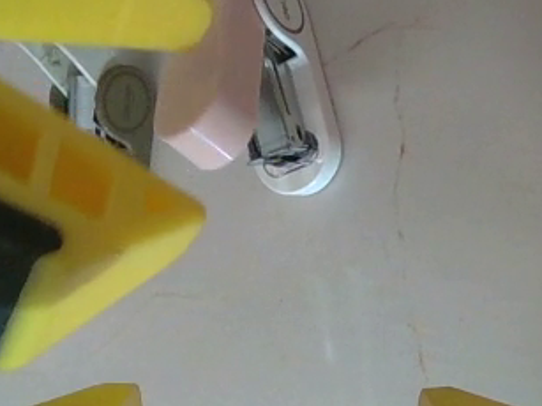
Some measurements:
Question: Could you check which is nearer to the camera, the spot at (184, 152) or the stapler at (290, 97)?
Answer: the spot at (184, 152)

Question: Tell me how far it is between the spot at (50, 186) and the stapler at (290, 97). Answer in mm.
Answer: around 110 millimetres

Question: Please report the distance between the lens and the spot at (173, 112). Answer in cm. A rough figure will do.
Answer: around 17 centimetres

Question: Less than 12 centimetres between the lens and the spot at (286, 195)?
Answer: no

